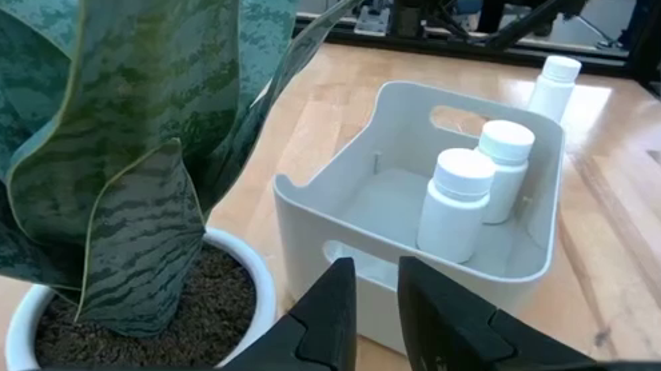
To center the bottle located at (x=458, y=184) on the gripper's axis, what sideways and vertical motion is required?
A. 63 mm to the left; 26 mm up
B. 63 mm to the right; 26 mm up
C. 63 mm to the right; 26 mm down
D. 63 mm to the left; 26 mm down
C
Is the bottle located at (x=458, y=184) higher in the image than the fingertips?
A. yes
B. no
A
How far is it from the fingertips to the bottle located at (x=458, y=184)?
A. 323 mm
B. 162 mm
B
